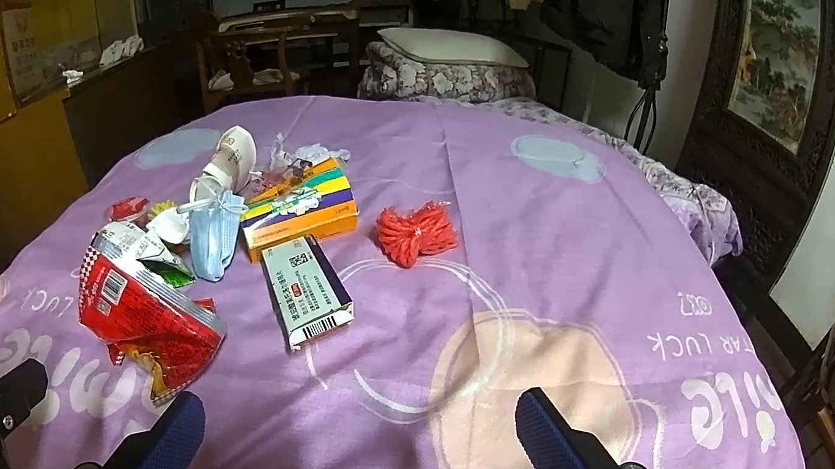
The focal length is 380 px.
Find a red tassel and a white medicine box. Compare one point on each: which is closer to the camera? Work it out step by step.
Red tassel: pixel (415, 235), depth ≈ 29.3 cm
White medicine box: pixel (308, 293), depth ≈ 24.8 cm
Depths: 24.8 < 29.3
Closer to the camera: white medicine box
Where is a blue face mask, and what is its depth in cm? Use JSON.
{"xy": [210, 241], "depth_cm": 28.5}
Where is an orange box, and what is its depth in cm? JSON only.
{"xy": [302, 217], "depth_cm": 31.7}
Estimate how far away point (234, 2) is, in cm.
249.8
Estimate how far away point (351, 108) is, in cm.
62.9
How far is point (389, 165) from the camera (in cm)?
43.5
